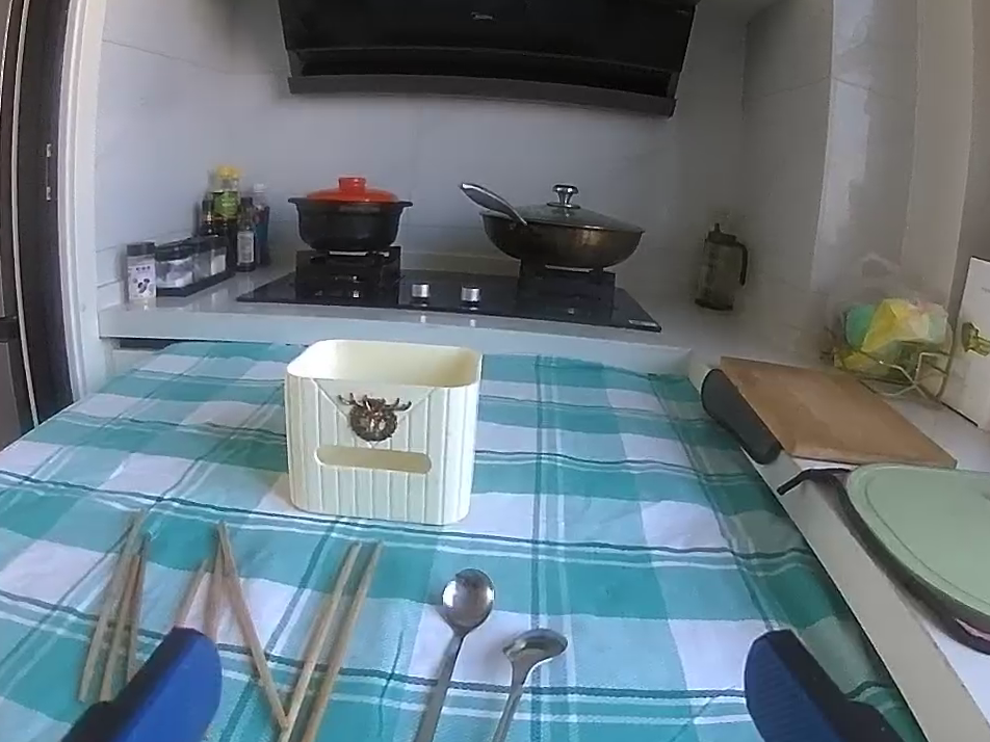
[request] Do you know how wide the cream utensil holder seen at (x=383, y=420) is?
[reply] Approx. 158 mm.
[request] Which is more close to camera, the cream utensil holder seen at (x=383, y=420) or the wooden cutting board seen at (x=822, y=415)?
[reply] The cream utensil holder.
